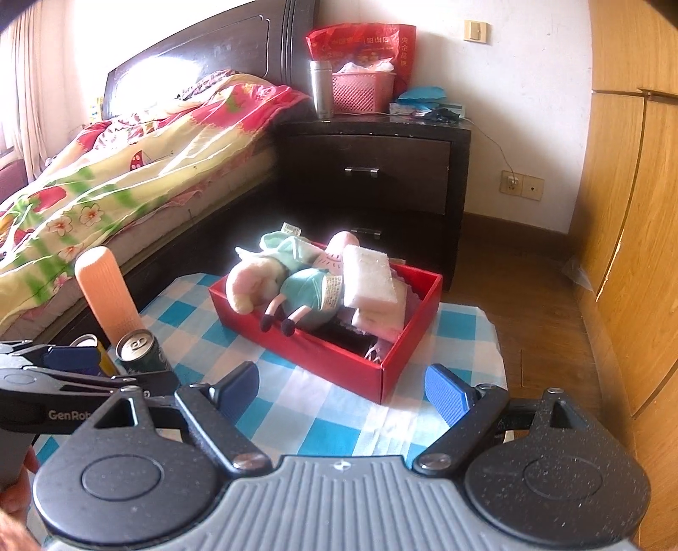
The breadth of the white sponge block at (368, 282) is about 5.9 cm.
Straight-line distance, the white foam block at (387, 326) to the white sponge block at (368, 282): 5.5 cm.
Seen from the camera, the white foam block at (387, 326) lies at a depth of 35.8 cm.
The range from the camera to the red box at (370, 379) is 32.0 cm.
